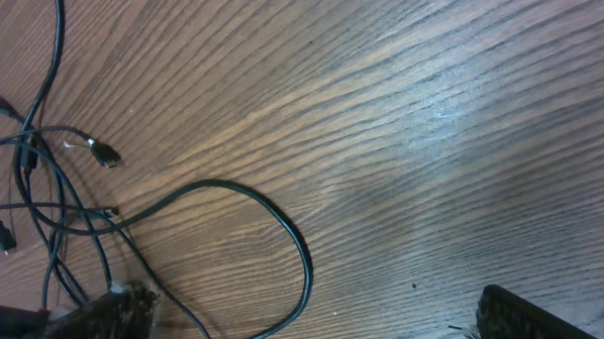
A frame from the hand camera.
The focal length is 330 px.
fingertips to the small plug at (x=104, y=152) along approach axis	18.8 cm
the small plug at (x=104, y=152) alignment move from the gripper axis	left: 18.5 cm / down: 2.3 cm
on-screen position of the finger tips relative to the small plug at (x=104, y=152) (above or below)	below
